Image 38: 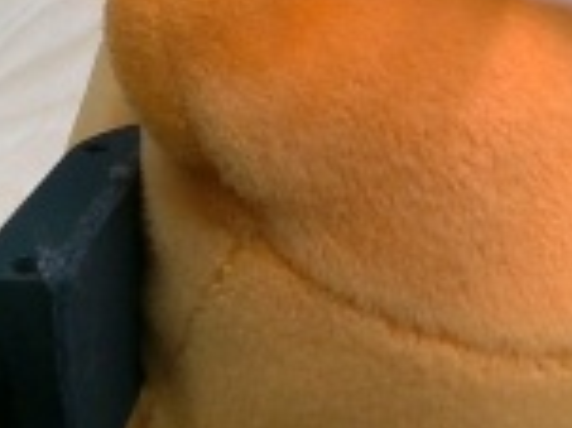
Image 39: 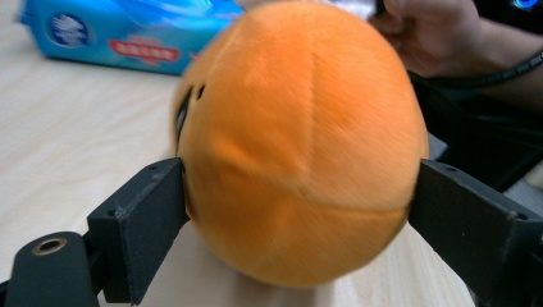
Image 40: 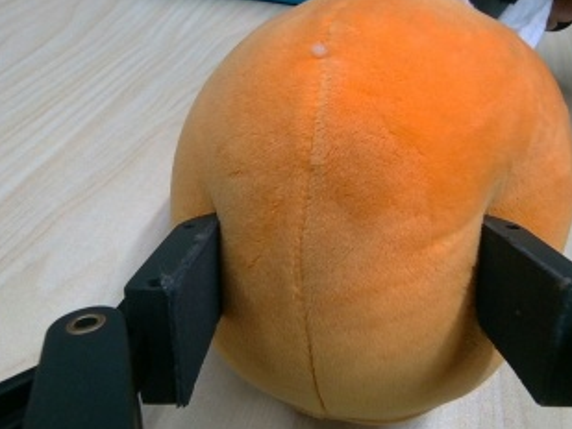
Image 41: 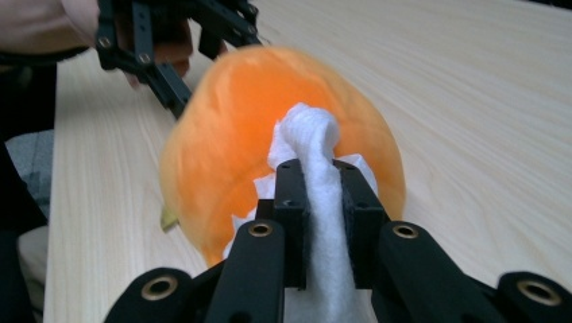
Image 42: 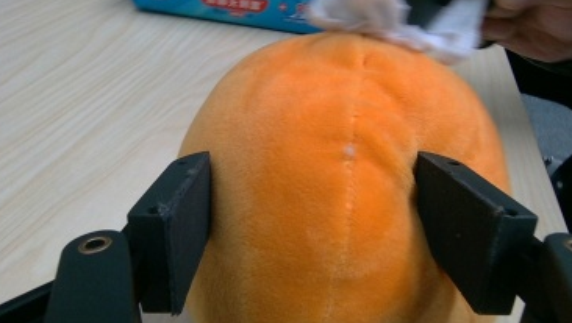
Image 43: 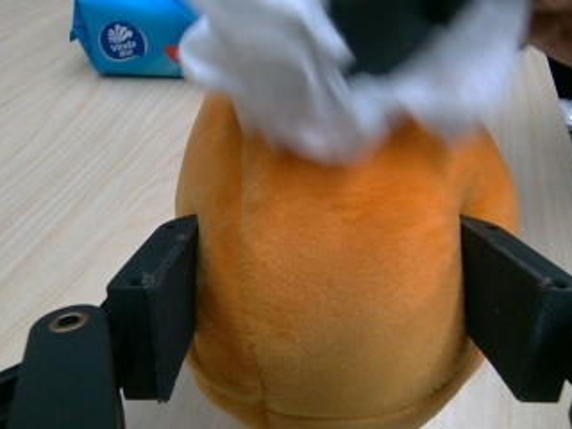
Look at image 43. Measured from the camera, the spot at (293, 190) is 7.3 centimetres away.
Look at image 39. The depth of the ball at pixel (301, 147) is 8.6 centimetres.
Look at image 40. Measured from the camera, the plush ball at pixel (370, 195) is 7.3 centimetres away.
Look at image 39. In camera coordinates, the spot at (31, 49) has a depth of 26.7 centimetres.
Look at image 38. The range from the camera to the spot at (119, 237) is 8.0 centimetres.
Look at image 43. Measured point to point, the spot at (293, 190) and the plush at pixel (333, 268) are 1.6 centimetres apart.
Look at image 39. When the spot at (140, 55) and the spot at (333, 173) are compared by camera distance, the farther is the spot at (140, 55).
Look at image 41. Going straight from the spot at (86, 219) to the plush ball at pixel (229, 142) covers 16.1 centimetres.
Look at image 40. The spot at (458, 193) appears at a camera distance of 7.5 centimetres.
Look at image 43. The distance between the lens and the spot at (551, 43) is 16.0 centimetres.
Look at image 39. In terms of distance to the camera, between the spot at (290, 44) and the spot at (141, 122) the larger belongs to the spot at (141, 122).
